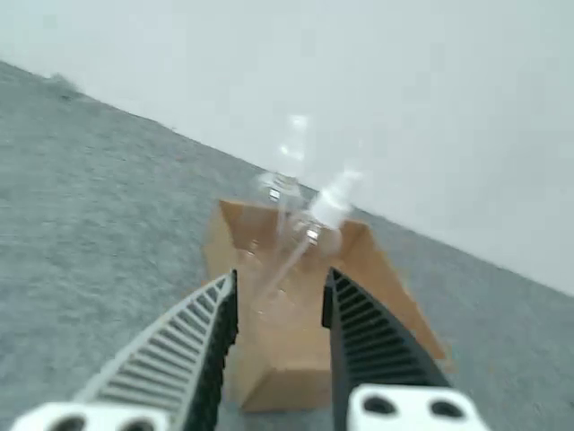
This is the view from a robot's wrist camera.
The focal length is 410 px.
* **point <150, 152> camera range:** 52.1 cm.
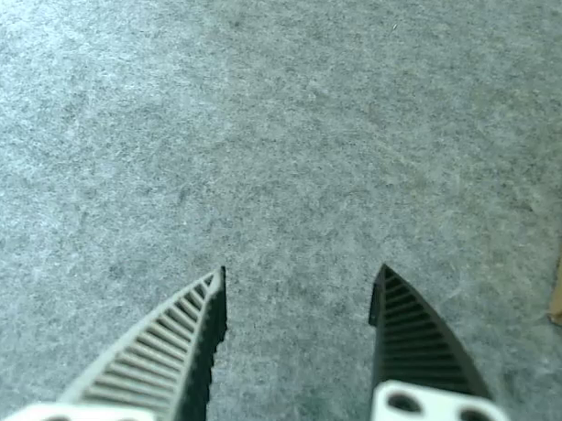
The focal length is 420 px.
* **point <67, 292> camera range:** 17.3 cm.
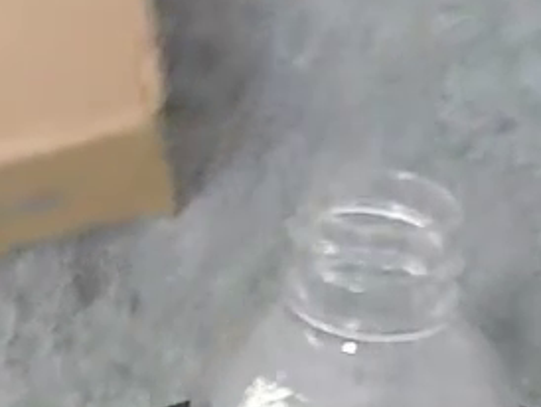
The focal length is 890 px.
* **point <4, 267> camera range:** 26.0 cm.
